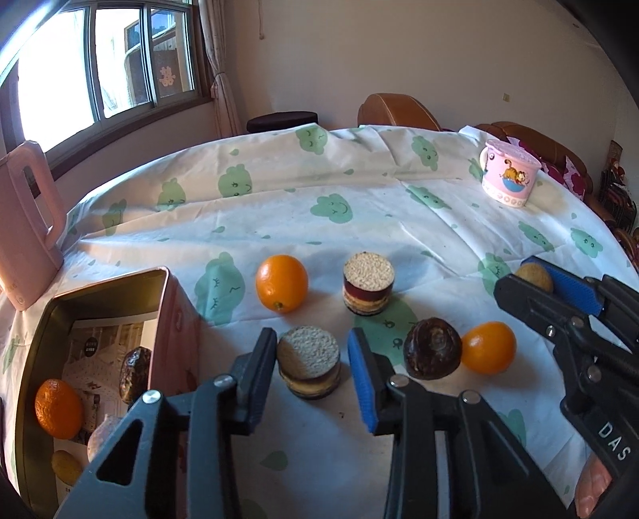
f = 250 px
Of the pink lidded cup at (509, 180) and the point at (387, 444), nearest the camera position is the point at (387, 444).
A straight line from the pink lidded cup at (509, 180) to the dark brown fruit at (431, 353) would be 318mm long.
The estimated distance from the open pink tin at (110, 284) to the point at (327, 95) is 2414mm.
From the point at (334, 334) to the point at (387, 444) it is 77mm.
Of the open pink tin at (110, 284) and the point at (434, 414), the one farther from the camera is the open pink tin at (110, 284).
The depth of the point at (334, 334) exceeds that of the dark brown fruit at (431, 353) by 35mm.
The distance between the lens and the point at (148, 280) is 143mm.
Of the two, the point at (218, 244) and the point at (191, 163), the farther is the point at (191, 163).
